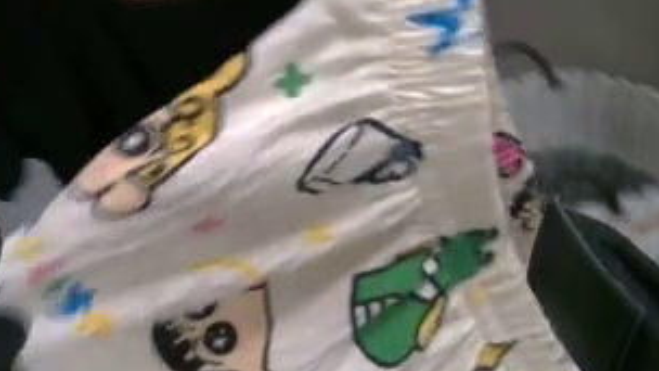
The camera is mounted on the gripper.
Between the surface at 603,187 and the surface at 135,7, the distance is 87.4 centimetres.
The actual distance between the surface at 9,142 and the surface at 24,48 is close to 11.3 centimetres.
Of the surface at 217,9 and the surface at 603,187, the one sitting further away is the surface at 603,187.
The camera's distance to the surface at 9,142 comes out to 72.8 centimetres.
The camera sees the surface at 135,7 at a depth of 65.9 centimetres.
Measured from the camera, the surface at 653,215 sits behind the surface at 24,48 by 26.5 centimetres.
